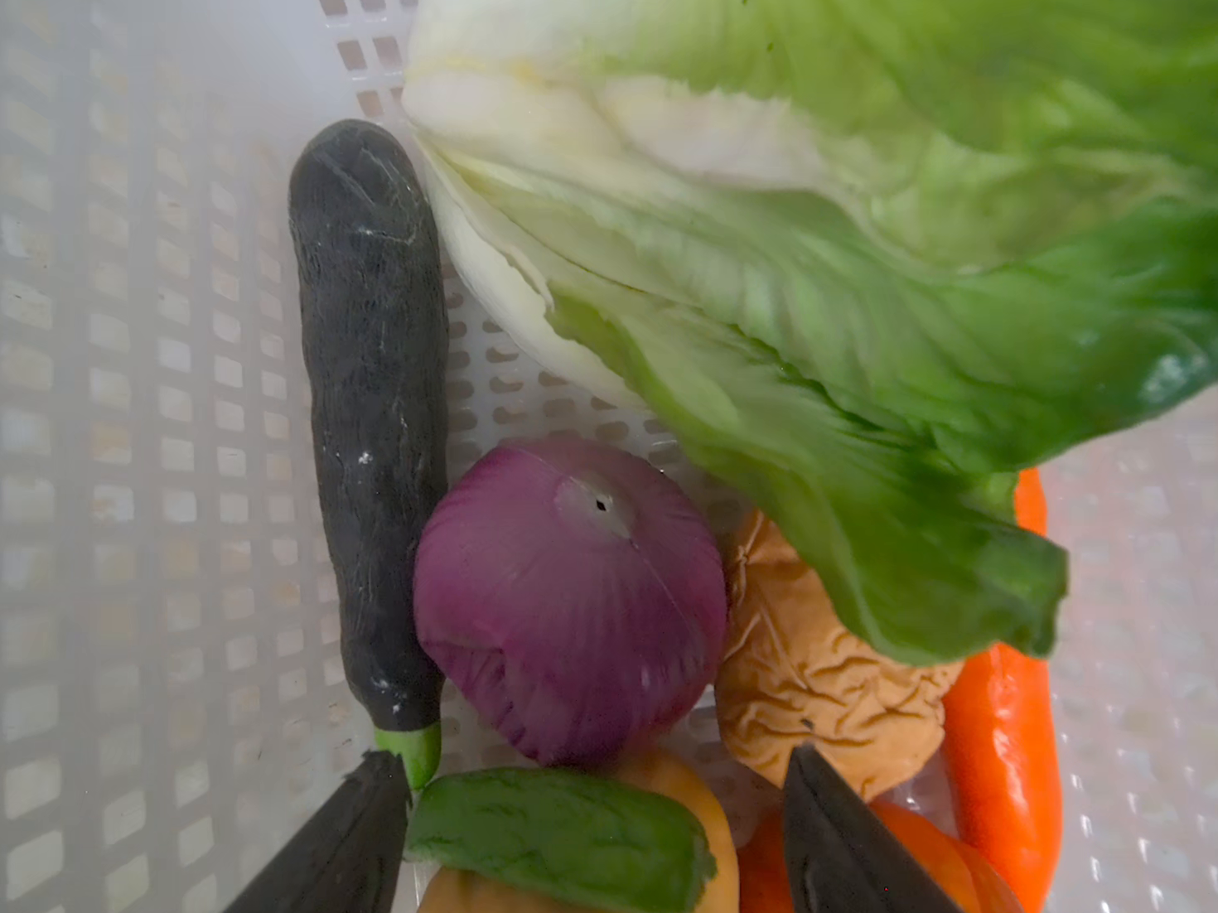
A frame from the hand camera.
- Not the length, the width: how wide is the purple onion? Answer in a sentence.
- The physical width of the purple onion comes out to 2.5 inches.
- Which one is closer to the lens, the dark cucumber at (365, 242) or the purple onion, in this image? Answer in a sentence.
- Between the dark cucumber at (365, 242) and the purple onion, the lens is nearest to the purple onion.
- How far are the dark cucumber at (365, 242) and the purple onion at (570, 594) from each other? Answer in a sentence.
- Measured point to point, the dark cucumber at (365, 242) and the purple onion at (570, 594) are 3.8 inches apart.
